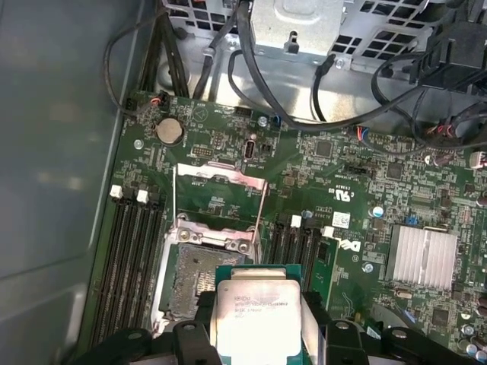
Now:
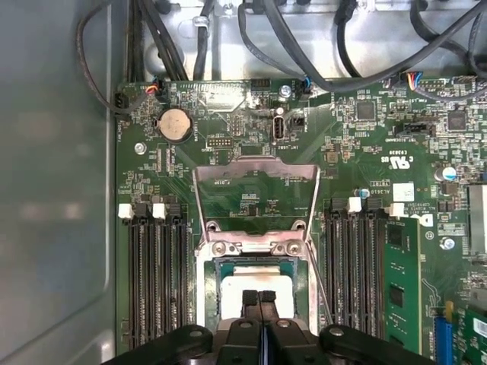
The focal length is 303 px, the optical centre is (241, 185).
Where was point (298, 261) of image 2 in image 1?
[245, 259]
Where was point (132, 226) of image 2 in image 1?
[119, 204]
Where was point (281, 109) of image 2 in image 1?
[254, 135]
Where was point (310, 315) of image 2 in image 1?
hidden
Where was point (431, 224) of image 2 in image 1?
[357, 250]
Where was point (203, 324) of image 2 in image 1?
[160, 294]
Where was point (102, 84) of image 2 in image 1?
[118, 89]
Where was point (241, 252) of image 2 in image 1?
[201, 242]
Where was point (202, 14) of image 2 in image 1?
[210, 46]
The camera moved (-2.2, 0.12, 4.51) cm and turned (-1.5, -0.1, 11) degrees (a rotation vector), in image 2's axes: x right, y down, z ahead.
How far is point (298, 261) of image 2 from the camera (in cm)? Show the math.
In image 1: (245, 259)
Lens distortion: small
Without the rotation = (245, 259) rotated by (1.5, 0.1, -11) degrees = (259, 249)
Disparity in x = 259 − 298 = -39 px
Pixels from centre = 259 − 241 = 18 px
Depth = (focal length × move right − pixels from centre × move ahead) / disparity = (303 × (-2.2) − 18 × 4.51) / (-39) = (-666.6 − 81.18) / (-39) = -747.78 / (-39) = 19.2 cm
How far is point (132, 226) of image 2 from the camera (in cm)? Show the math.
In image 1: (119, 204)
Lens distortion: small
Without the rotation = (119, 204) rotated by (1.5, 0.1, -11) degrees = (125, 219)
Disparity in x = 125 − 132 = -7 px, too small to triangulate
Depth ≈ 18.9 cm
